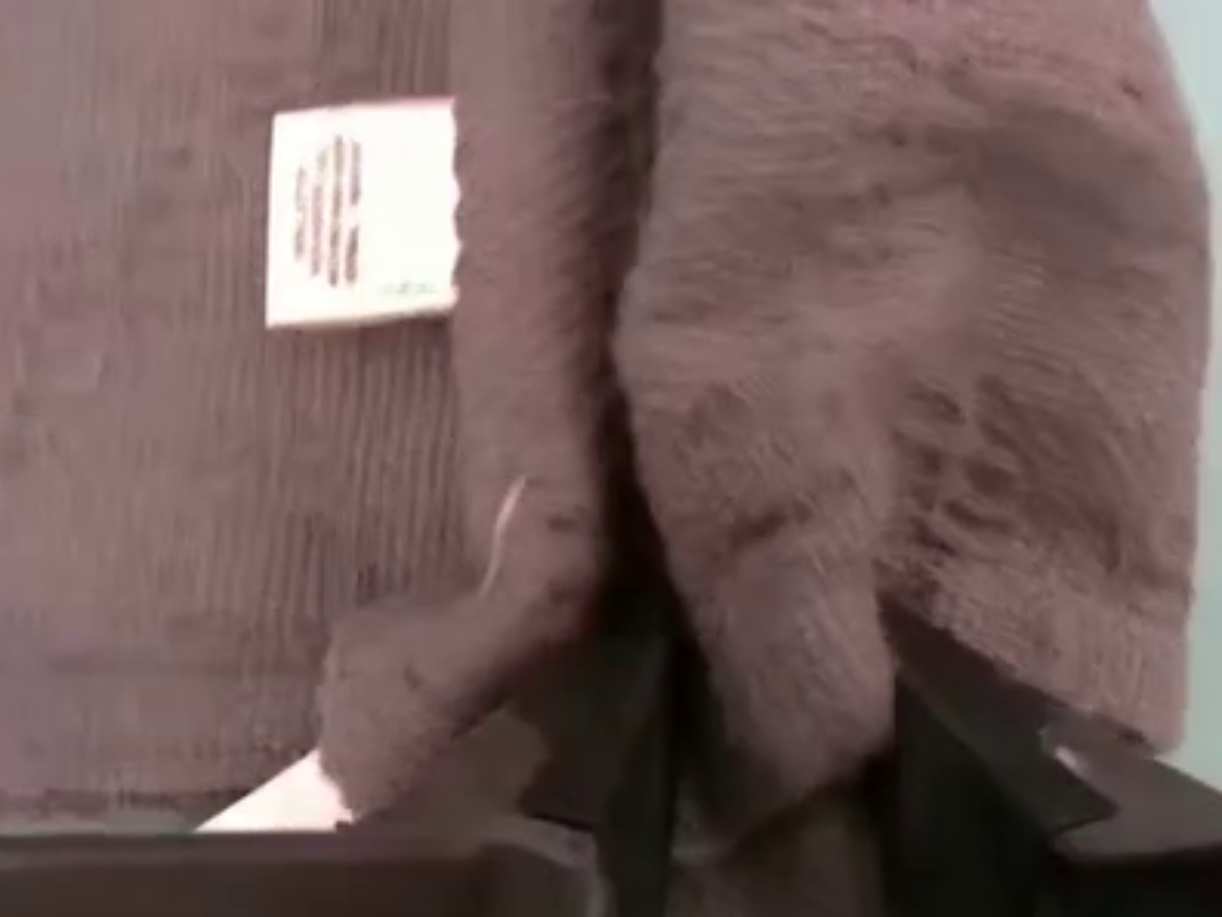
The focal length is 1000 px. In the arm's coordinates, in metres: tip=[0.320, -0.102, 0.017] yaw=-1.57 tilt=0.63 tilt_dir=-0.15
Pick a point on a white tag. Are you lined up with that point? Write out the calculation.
White tag: pixel (362, 205)
Going straight down, the gripper lands at: (748, 633)
Offset right in the image ≈ -0.044 m
Offset up in the image ≈ 0.047 m
Image right, in the arm's axes = (cos(yaw), sin(yaw)) = (cos(-1.57), sin(-1.57)) = (0.001, -1.000)
Image up, in the arm's axes = (-sin(yaw), cos(yaw)) = (1.000, 0.001)
Move = offset right × image right + offset up × image up = -0.044 × (0.001, -1.000) + 0.047 × (1.000, 0.001) = (0.047, 0.044) m
Target = tip + move = (0.320, -0.102) + (0.047, 0.044) = (0.367, -0.058) m
Length of the move = √(0.047² + 0.044²) = 0.064 m
Lined up (within 0.02 m)? 0.064 ≥ 0.02, so no
